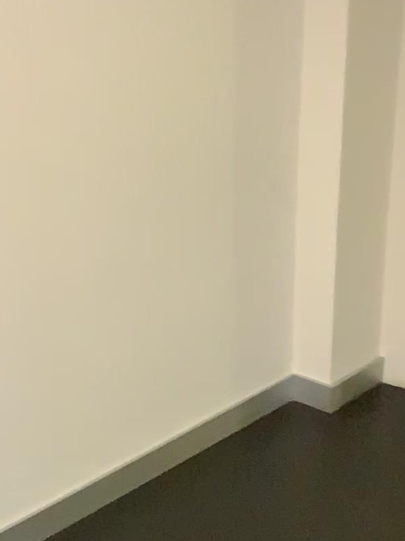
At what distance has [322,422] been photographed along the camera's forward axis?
3.00 m

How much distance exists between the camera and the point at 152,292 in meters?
2.59

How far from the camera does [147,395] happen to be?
2.66 metres

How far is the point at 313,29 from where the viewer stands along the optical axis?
2.67m

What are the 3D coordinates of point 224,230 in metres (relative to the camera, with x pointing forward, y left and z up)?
(2.75, -0.05, 0.10)

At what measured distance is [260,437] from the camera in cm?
292

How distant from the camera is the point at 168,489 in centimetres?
268

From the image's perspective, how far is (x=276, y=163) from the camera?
2.79 metres

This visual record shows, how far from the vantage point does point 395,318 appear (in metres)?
3.07

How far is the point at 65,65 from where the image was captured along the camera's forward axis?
88.2 inches
